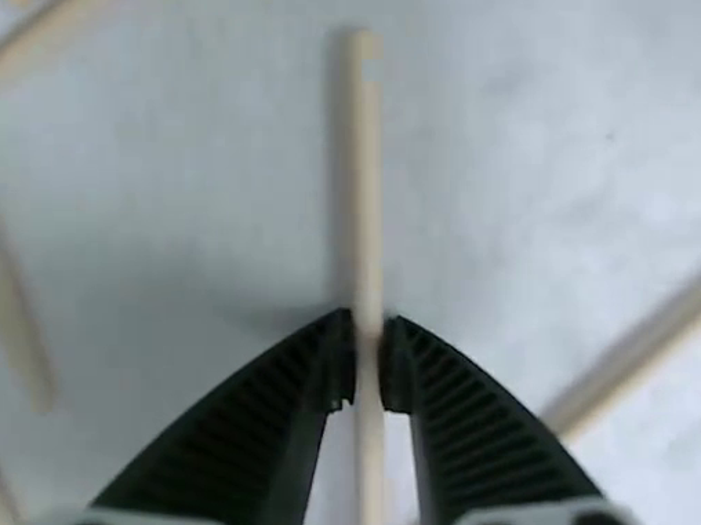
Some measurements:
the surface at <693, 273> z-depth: 4.3 inches
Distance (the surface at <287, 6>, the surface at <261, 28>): 0.2 inches
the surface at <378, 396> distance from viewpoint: 4.8 inches
